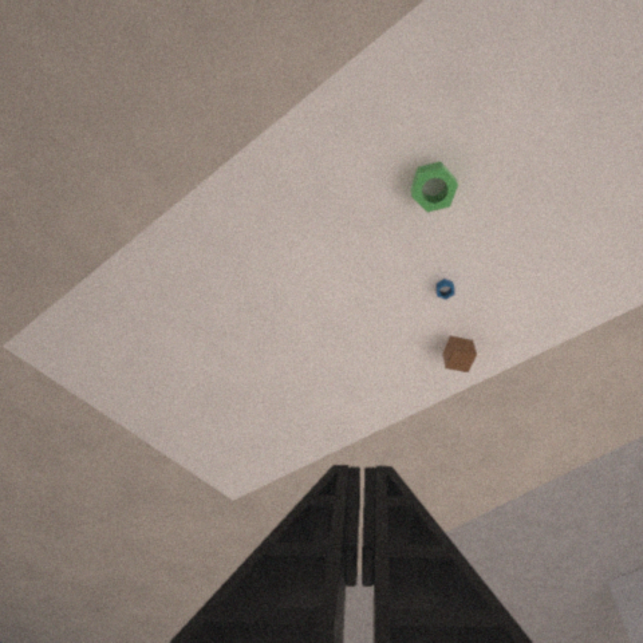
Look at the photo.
For the fingertips to be even with the nut at column 437, row 198, the arm must advance 23 centimetres.
Projected onto the approach axis, the distance from the fingertips to the nut at column 445, row 284 comes to 23 centimetres.
The horizontal offset in the image from the tool tip to the nut at column 445, row 284 is 5 centimetres right.
The remaining forward travel before the fingers are even with the cube is 22 centimetres.
To be level with the surface at column 91, row 3, the gripper must still advance 24 centimetres.
